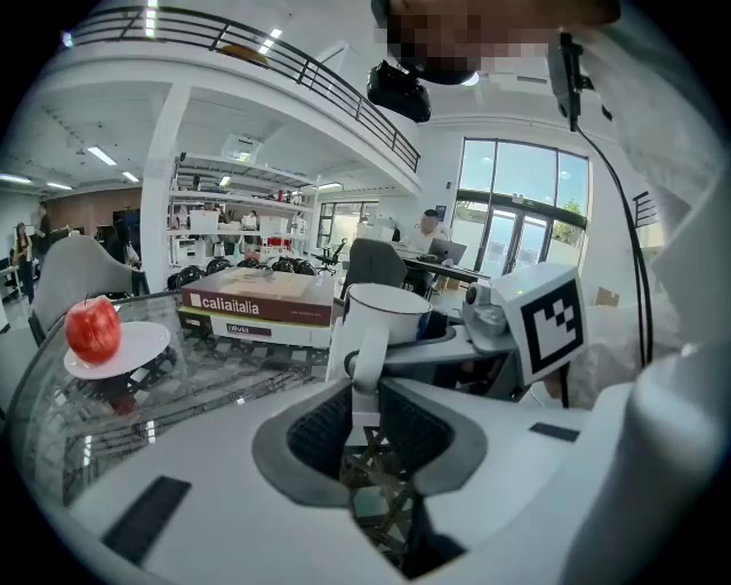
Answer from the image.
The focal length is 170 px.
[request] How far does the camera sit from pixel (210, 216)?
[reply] 1.488 meters
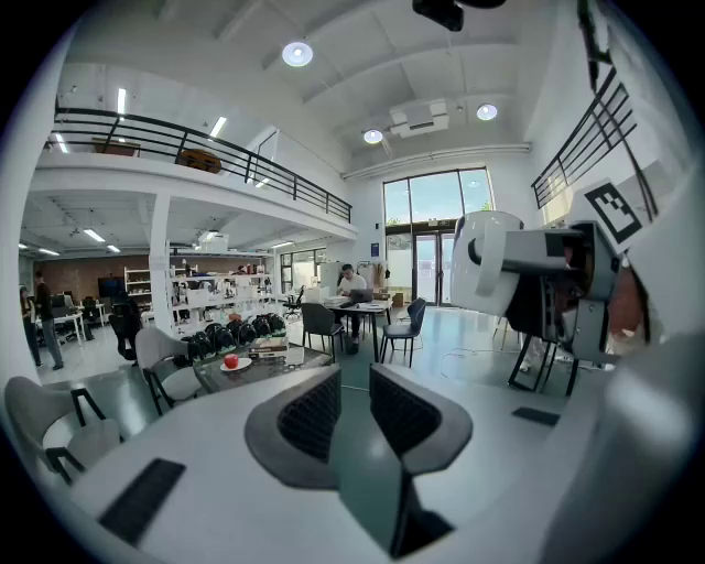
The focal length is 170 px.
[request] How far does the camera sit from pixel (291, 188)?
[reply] 3.780 meters
